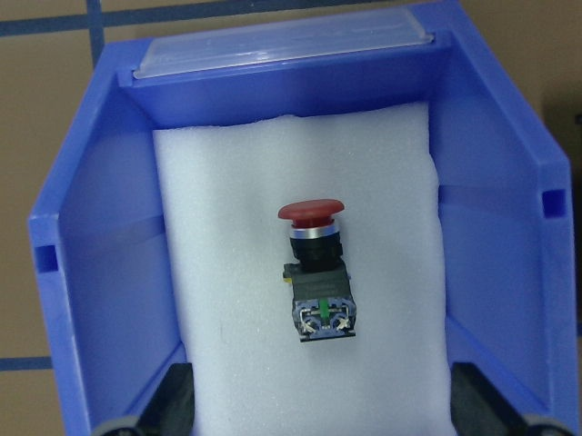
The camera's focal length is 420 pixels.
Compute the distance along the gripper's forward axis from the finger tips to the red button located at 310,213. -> 75 millimetres
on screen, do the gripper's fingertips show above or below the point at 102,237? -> below
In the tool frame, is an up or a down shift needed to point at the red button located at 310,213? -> up
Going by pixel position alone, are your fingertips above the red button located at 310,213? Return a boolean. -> false
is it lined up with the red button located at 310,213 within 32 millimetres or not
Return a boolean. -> false
